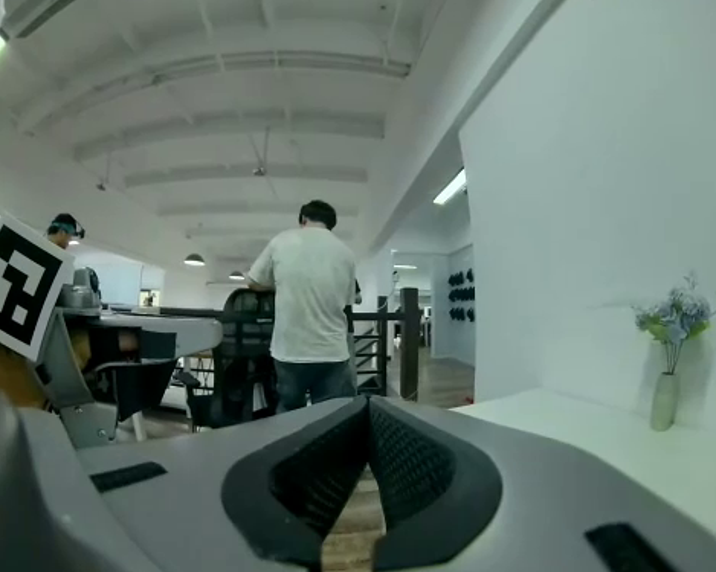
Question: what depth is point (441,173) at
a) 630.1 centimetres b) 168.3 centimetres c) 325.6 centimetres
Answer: b

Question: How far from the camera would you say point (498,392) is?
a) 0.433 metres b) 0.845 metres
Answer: b

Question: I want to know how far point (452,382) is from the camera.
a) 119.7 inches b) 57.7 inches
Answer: a

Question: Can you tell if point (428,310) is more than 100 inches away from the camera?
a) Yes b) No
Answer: a

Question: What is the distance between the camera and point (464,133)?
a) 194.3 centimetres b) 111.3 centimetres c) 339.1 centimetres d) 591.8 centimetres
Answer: b

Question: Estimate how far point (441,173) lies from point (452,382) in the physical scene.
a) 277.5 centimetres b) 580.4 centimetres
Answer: a

